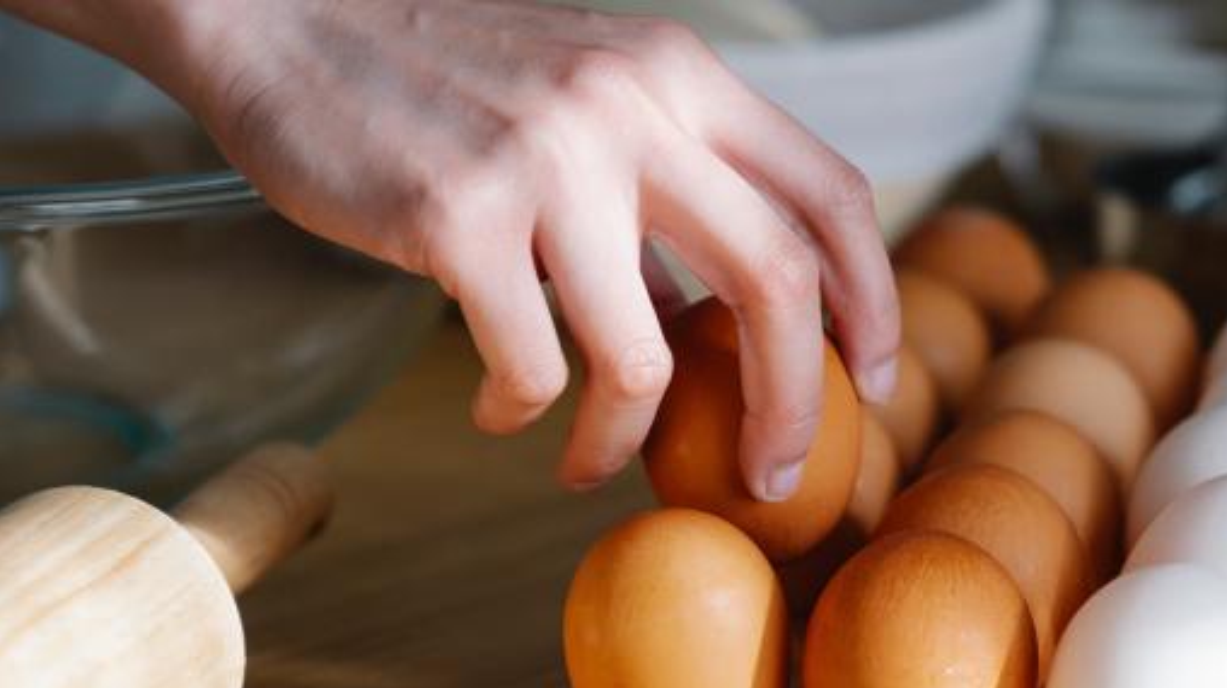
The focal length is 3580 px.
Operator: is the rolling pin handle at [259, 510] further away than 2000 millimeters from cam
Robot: No.
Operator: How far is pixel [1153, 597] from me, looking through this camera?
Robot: 666 millimeters.
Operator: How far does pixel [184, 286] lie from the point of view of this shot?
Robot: 823 millimeters.
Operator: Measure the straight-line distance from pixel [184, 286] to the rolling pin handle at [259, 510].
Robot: 85 millimeters.
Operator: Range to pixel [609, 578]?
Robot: 681 millimeters.
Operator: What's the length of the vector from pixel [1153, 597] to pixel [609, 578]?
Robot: 103 millimeters.
